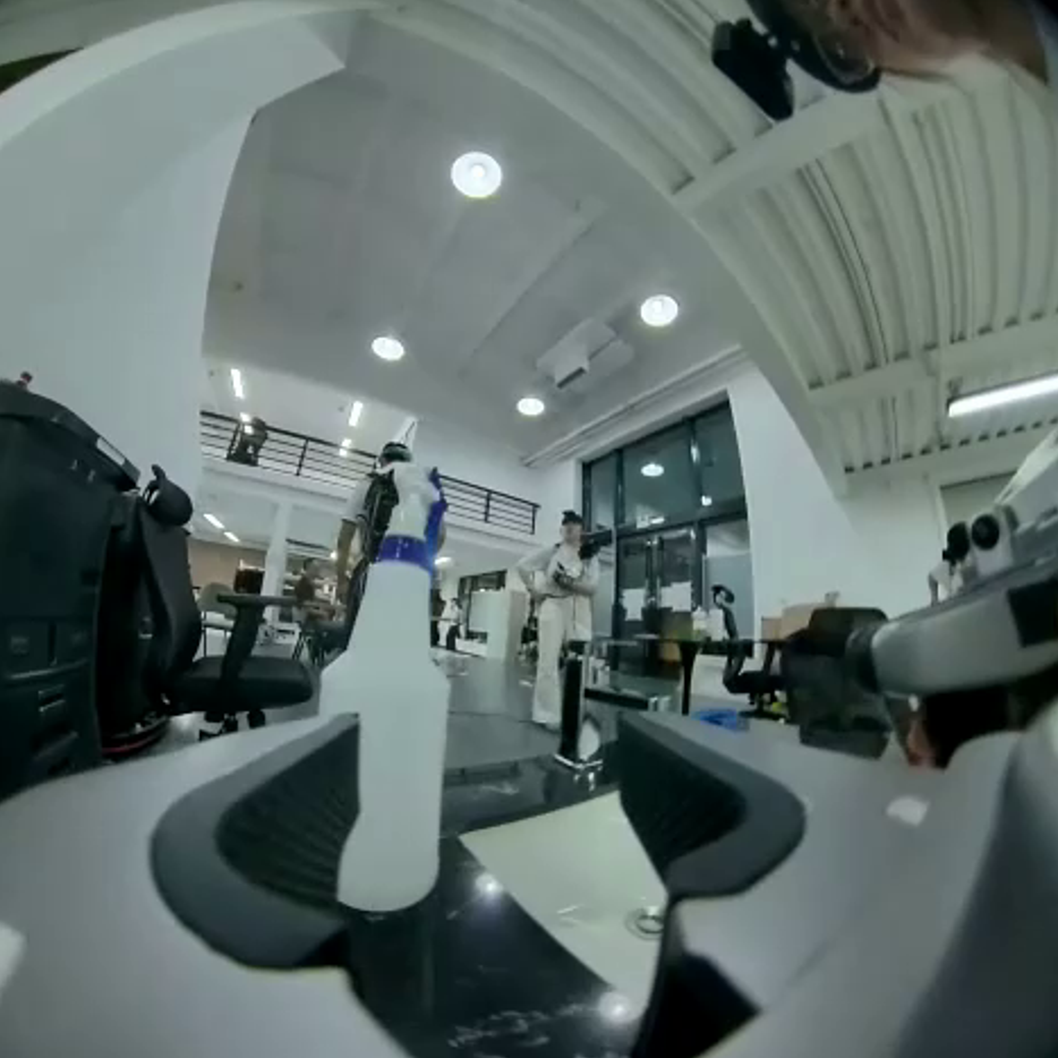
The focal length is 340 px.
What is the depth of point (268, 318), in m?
4.496
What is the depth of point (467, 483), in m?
6.617
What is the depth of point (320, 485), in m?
5.042
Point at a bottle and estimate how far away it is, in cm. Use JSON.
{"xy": [393, 746], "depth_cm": 16.4}
